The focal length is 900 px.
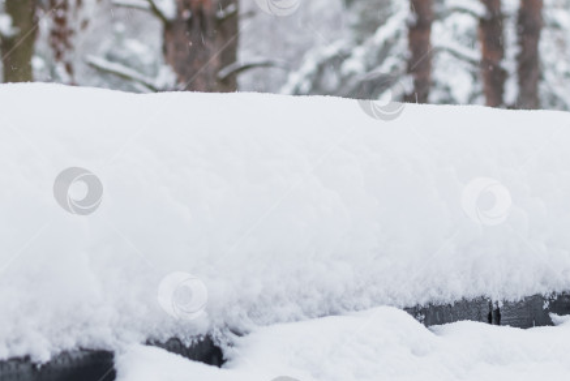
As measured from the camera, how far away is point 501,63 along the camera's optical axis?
10.8 meters

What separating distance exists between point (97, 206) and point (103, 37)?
84.7 feet

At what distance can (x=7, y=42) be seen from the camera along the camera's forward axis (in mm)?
6045

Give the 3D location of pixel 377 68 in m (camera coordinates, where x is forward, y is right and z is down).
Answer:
(16.12, 1.64, -2.16)

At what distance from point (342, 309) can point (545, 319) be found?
0.85m

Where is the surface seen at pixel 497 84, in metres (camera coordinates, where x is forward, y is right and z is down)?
(10.94, 2.54, -1.27)

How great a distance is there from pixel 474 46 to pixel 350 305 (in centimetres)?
1530

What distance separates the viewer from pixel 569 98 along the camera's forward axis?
17039 millimetres

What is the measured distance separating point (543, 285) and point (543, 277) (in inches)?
1.0

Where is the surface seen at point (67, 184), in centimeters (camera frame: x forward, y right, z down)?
(194, -47, -1)

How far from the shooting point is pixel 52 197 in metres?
1.89

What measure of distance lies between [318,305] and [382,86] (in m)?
13.7

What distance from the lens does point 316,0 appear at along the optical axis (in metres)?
35.7

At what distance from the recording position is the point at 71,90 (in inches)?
90.1

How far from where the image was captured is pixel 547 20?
15679 mm

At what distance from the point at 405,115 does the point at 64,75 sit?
5.20 m

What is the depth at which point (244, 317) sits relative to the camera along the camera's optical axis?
2.20m

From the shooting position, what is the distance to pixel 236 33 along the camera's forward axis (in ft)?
21.2
